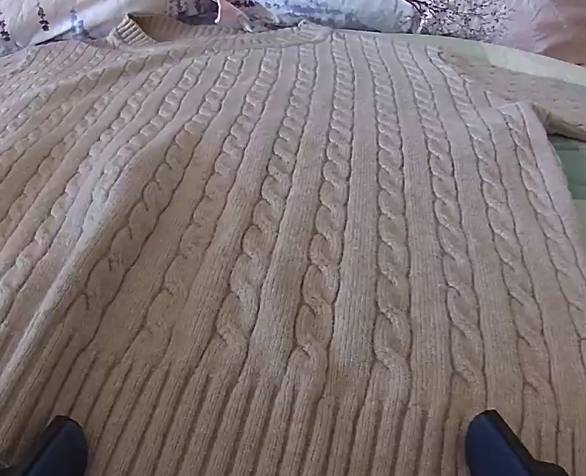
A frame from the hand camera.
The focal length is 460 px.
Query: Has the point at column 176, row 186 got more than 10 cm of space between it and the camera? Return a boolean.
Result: true
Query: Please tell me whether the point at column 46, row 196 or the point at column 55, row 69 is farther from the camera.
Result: the point at column 55, row 69
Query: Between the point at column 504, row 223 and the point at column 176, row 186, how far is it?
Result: 14.0 cm
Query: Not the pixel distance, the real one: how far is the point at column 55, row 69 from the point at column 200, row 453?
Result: 38.4 cm
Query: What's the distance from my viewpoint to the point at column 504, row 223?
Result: 17.9 cm
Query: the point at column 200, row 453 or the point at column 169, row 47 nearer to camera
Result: the point at column 200, row 453
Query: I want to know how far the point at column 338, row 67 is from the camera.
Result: 33.1 cm
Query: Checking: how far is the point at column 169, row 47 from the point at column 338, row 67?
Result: 15.8 cm
